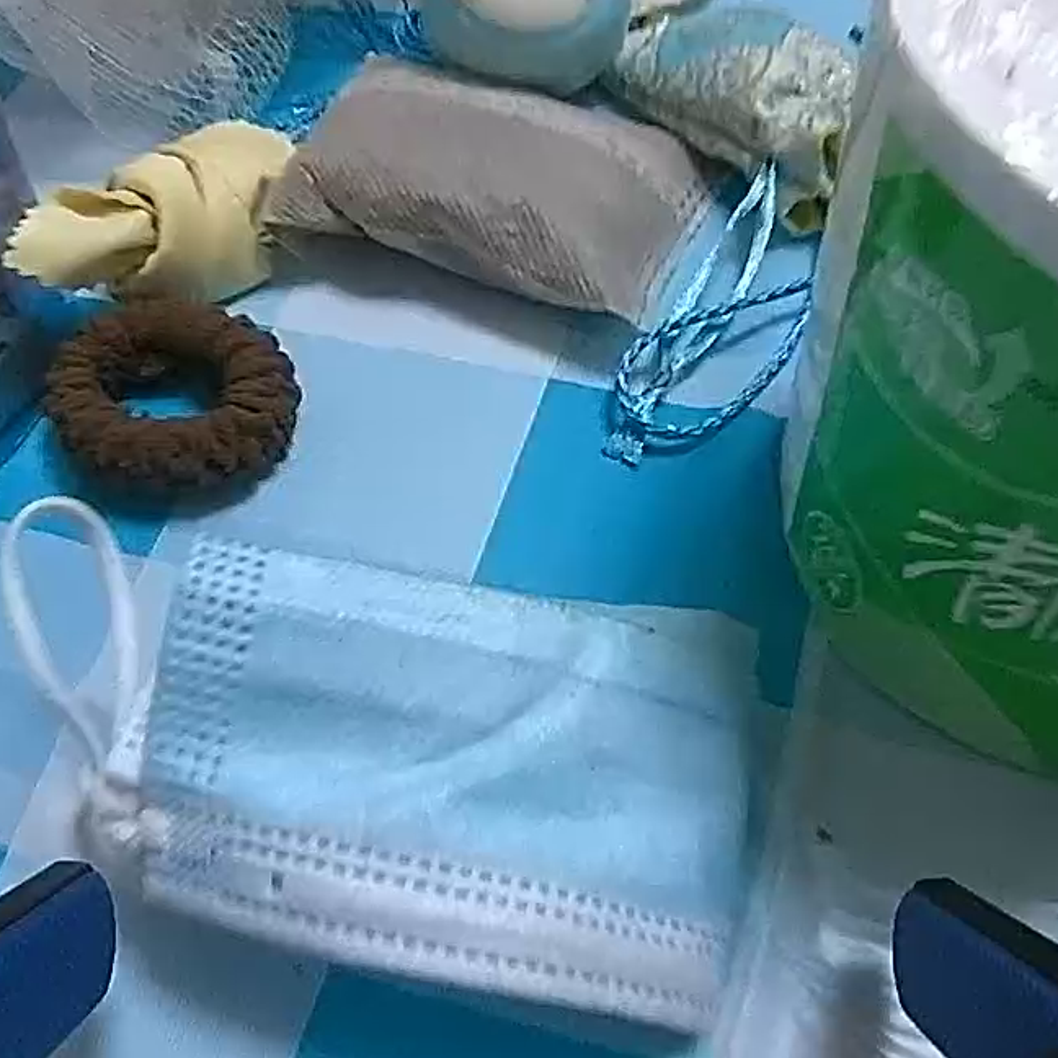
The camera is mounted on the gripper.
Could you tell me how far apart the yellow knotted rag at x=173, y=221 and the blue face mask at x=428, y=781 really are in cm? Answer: approx 13.1 centimetres
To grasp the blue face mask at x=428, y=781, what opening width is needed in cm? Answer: 5.0 centimetres, roughly.
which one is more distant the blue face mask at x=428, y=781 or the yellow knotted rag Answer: The yellow knotted rag, I'd say.
